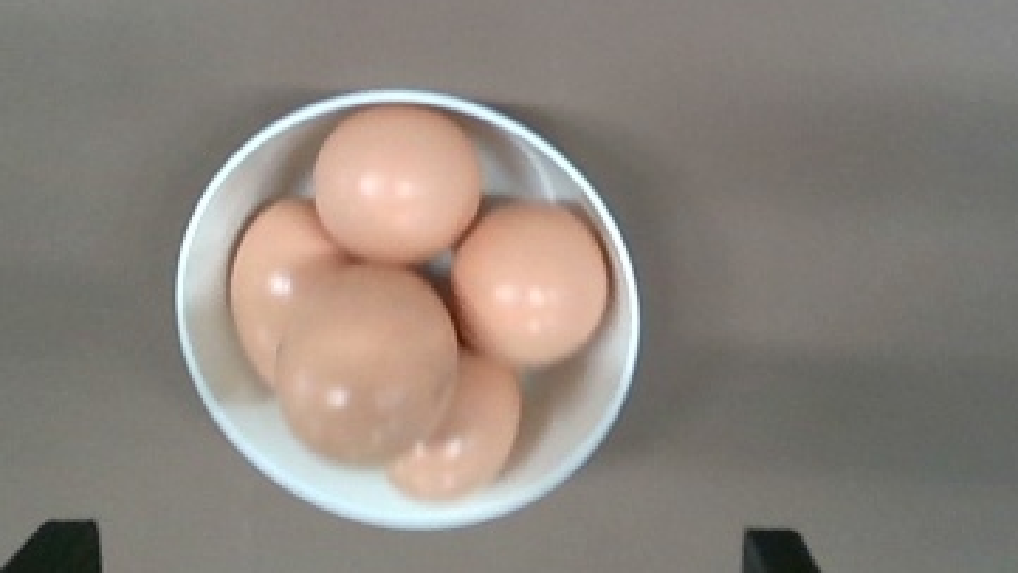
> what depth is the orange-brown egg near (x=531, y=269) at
Approximately 27.1 cm
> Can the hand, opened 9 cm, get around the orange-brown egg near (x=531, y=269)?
Yes
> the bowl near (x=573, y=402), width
Approximately 12.0 cm
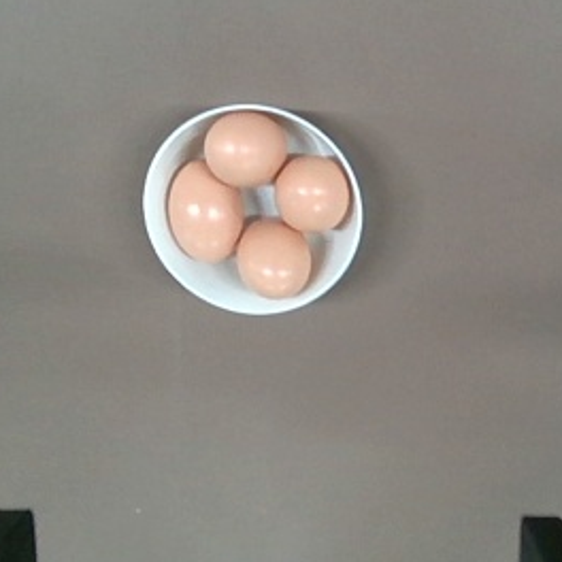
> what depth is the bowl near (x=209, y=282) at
Approximately 47.4 cm
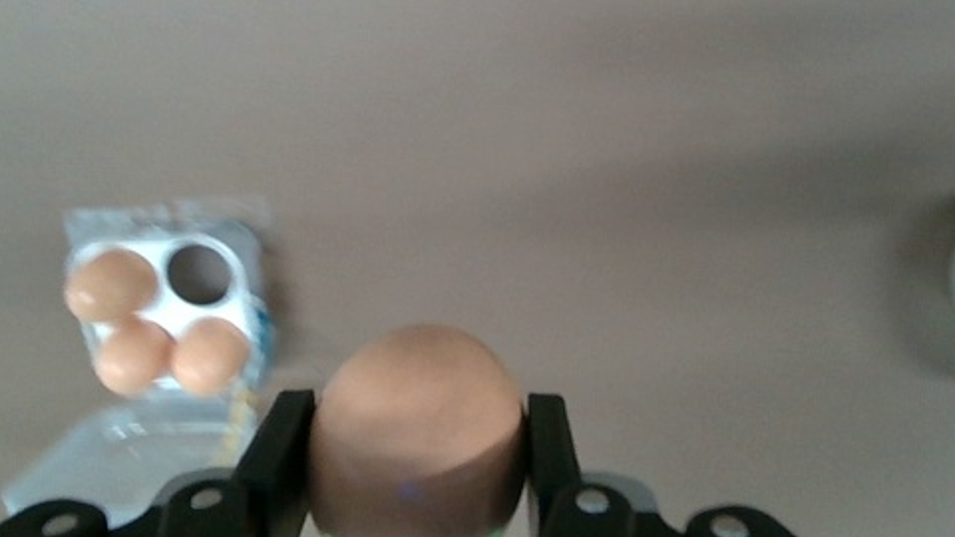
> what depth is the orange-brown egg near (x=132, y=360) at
Approximately 42.8 cm
